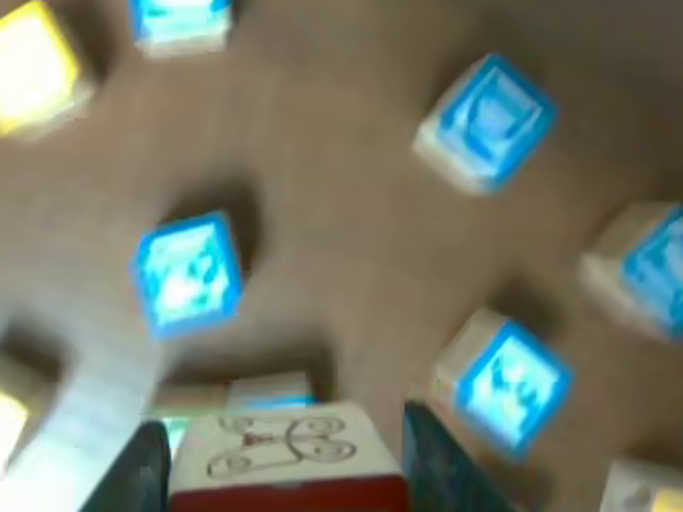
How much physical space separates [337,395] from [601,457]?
0.105m

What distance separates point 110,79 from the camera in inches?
9.45

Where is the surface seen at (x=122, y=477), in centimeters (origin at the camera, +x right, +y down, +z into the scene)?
(-2.5, 2.5, 7.4)

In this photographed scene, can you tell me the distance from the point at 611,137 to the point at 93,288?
0.670 ft

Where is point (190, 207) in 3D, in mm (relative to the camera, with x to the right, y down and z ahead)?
(-57, -18, 248)

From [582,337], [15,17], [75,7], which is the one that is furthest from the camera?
[582,337]

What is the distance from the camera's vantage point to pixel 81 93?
0.227 m

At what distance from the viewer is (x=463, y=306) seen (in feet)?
0.862

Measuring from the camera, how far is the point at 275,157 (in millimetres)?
250

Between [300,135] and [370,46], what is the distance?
42mm

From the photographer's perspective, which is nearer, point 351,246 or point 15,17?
point 15,17

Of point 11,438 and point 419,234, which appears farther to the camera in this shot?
point 419,234

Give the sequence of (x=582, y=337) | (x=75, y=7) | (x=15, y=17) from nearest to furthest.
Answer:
1. (x=15, y=17)
2. (x=75, y=7)
3. (x=582, y=337)

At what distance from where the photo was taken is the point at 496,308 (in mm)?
264

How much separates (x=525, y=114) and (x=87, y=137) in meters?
0.156

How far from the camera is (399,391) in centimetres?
26.3

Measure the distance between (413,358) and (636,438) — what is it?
3.64 inches

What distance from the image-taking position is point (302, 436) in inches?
3.33

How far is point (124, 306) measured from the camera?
0.815ft

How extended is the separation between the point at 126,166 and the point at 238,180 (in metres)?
0.042

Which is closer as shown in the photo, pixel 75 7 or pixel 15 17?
pixel 15 17

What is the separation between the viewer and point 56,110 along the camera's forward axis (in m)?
0.227

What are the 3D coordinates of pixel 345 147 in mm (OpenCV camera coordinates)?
(1, -41, 252)
